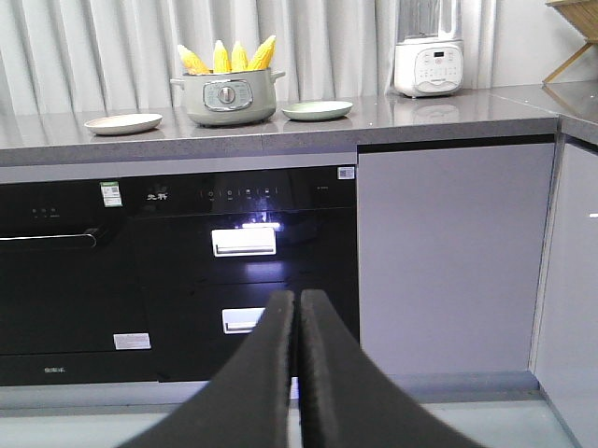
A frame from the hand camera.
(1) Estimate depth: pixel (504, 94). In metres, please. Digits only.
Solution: 1.42
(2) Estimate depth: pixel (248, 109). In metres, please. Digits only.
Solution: 1.24
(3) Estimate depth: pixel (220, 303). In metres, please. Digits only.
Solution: 1.27
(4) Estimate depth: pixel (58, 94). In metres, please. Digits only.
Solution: 1.71
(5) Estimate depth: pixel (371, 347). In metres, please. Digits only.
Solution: 1.30
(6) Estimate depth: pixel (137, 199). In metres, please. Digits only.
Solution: 1.16
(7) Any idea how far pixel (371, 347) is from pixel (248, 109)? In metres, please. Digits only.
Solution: 0.74
